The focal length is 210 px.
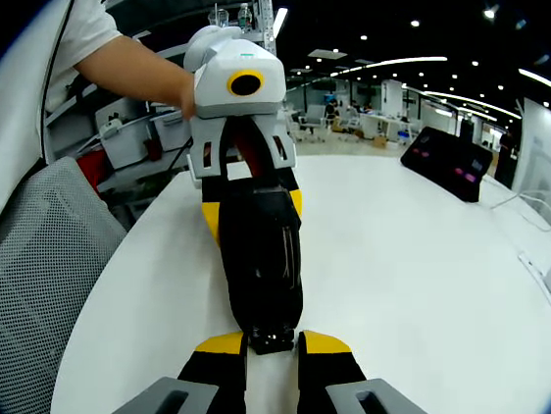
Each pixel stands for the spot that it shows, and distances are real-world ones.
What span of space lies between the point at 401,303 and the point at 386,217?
0.143m

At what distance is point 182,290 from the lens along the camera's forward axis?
0.165 m

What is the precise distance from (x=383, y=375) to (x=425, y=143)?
1.709 feet

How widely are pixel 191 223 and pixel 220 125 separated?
0.504 feet

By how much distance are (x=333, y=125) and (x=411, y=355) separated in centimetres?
512.9

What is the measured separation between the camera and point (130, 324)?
126 millimetres

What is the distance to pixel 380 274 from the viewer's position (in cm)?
16.7

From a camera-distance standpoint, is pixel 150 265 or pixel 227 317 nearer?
pixel 227 317

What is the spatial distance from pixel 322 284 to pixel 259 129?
0.501 ft

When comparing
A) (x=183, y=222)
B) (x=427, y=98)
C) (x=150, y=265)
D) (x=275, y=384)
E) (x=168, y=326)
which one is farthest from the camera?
(x=427, y=98)

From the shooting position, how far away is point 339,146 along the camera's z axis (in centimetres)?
355.3

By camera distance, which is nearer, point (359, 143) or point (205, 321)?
point (205, 321)

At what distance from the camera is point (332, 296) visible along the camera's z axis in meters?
0.154

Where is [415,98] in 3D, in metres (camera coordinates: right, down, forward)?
(3.605, -2.943, 3.972)

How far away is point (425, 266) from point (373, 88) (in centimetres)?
607.4

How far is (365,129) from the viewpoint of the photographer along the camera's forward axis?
4028mm

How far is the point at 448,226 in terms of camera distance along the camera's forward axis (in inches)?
8.65

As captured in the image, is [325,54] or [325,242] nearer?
[325,242]

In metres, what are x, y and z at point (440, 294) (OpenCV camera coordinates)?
(0.150, 0.074, 0.130)

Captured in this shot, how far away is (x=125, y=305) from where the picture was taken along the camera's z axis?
143 millimetres

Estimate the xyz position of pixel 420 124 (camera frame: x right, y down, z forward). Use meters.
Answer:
(3.508, -2.134, 3.893)

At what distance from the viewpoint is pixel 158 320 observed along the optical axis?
134mm

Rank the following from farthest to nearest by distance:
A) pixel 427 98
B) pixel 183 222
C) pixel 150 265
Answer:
pixel 427 98 > pixel 183 222 > pixel 150 265
